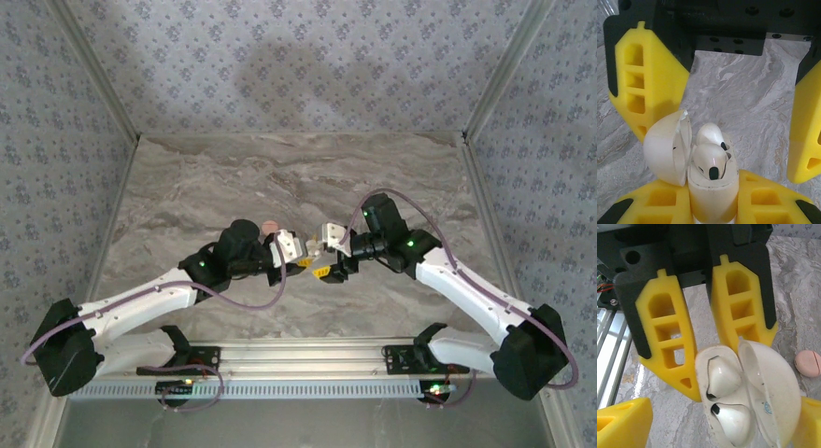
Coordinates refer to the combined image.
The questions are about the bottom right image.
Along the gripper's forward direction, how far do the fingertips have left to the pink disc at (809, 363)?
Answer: Roughly 7.5 inches
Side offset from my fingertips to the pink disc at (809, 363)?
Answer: 6.3 inches right
